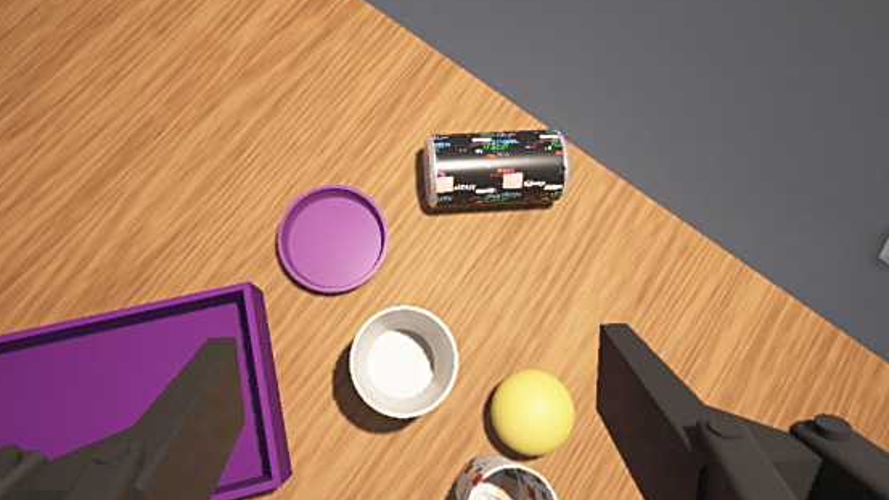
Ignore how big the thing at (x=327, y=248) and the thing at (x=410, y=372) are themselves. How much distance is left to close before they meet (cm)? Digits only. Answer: 4.0
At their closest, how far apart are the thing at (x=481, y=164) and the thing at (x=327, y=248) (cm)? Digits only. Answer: 4.1
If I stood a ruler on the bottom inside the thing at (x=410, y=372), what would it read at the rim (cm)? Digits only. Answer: 8.7
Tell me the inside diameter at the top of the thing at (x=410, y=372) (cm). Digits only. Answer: 7.5
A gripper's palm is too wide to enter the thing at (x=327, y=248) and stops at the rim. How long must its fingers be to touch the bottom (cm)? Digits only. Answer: 1.8
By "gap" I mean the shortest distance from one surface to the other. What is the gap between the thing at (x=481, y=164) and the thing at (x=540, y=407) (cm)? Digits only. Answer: 14.5
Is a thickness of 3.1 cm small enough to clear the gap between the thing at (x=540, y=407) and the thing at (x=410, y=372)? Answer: Yes
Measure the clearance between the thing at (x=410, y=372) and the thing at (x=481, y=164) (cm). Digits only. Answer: 9.9
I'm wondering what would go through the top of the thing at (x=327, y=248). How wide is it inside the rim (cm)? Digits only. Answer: 9.1
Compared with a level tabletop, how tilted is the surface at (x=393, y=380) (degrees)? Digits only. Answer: 0
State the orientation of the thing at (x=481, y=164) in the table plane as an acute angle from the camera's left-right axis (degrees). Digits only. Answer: 5
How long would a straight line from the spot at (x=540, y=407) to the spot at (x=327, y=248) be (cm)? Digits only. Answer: 22.9
